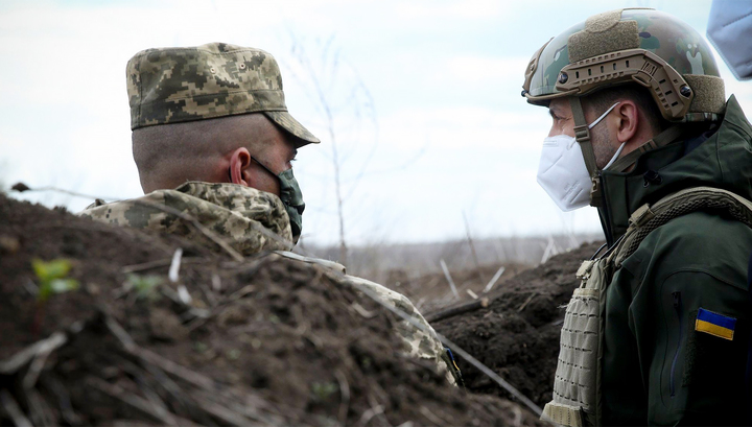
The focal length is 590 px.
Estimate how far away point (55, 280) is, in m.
1.008
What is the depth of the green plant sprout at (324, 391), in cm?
115.8
